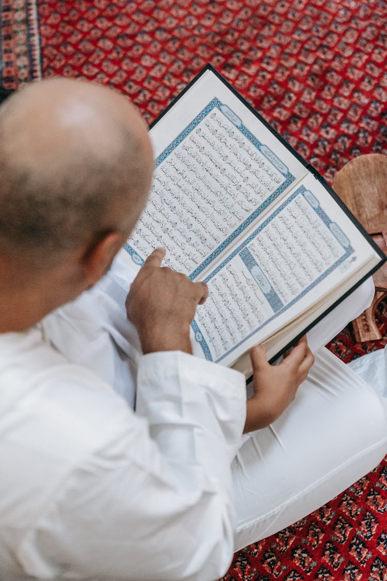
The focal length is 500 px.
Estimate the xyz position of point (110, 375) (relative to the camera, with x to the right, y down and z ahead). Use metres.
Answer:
(-0.13, 0.13, 0.76)

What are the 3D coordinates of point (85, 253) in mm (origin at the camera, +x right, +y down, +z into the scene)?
(-118, -41, 550)

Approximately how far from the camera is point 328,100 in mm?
1635

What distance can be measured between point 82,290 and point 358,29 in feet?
5.19

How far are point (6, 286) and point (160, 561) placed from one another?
0.36 m

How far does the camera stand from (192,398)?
665mm

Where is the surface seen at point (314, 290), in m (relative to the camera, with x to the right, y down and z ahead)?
(0.19, 0.00, 0.77)

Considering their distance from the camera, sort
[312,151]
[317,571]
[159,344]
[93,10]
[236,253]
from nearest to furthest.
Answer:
1. [159,344]
2. [236,253]
3. [317,571]
4. [312,151]
5. [93,10]

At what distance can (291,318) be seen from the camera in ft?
2.57

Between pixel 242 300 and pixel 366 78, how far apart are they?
1.17 m

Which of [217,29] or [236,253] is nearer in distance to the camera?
[236,253]

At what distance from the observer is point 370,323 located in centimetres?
134

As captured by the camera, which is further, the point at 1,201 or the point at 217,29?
the point at 217,29

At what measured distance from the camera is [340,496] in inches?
48.1

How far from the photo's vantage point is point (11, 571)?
0.65 metres

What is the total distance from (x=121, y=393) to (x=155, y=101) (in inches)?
49.8

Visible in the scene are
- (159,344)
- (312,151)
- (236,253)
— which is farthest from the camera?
(312,151)

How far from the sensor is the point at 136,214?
1.85 feet

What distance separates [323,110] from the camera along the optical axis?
5.33ft

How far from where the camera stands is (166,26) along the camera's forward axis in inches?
72.2

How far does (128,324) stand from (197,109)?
0.40 metres

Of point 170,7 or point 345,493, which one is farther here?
point 170,7

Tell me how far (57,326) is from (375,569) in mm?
947
